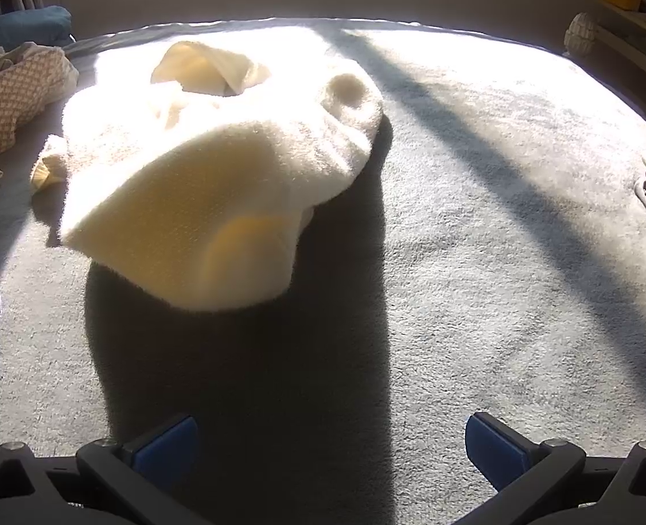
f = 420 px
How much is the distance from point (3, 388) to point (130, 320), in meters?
0.123 m
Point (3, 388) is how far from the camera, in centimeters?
25.3 cm
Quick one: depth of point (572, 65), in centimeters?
82.9 cm
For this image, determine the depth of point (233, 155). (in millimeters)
211 mm
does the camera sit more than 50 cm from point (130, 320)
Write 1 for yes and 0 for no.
0
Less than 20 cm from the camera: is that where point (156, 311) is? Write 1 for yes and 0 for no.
0
